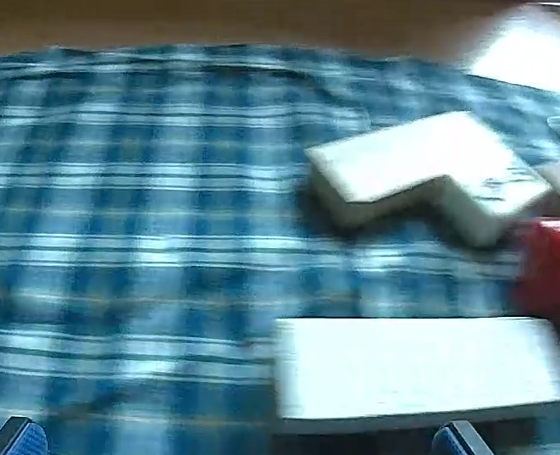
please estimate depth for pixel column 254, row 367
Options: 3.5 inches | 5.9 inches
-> 5.9 inches
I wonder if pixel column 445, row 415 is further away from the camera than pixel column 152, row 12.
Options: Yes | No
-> No
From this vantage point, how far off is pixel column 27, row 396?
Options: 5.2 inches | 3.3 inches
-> 5.2 inches
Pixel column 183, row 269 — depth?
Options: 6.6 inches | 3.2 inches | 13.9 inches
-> 6.6 inches
